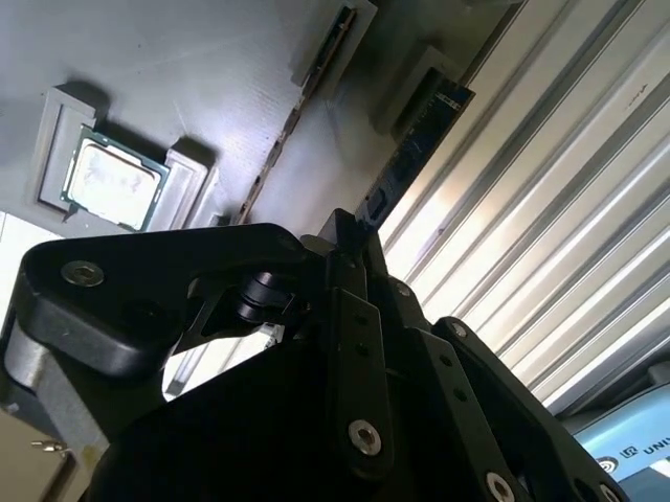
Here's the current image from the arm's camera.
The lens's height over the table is 18.1 centimetres.
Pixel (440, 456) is 13.8 centimetres above the table.
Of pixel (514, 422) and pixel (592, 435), pixel (592, 435) is lower.
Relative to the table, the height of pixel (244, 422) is 13.5 centimetres.
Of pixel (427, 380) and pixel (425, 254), pixel (425, 254) is lower.
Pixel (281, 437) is 13.7 centimetres above the table.
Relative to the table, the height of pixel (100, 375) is 12.9 centimetres.
